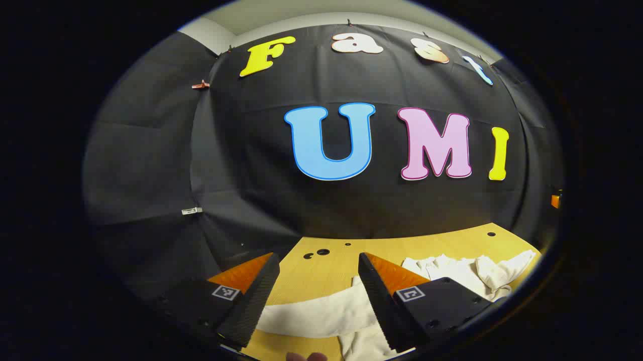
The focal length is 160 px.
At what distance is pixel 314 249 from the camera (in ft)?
2.093

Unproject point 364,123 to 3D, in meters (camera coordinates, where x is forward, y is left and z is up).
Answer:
(0.522, -0.158, 0.249)

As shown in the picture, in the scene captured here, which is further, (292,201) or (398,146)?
(292,201)

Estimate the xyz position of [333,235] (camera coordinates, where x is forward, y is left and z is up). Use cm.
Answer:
(70.8, -5.8, -26.9)

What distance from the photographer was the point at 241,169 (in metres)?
0.660

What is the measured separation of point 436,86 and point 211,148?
104.3cm

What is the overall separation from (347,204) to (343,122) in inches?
14.08

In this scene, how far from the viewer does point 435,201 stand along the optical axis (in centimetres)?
53.8

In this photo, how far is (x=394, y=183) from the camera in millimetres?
558

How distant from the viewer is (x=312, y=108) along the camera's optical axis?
54.3cm

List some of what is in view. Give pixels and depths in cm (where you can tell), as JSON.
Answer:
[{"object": "desk", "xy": [326, 268], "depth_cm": 49.2}, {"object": "white garment", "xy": [467, 273]}]

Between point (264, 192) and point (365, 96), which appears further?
point (264, 192)

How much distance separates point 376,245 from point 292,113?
715 millimetres

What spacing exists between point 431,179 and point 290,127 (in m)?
0.593

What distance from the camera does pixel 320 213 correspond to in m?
0.674

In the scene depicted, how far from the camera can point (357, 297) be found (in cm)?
32.0

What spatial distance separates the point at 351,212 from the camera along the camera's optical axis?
640 millimetres
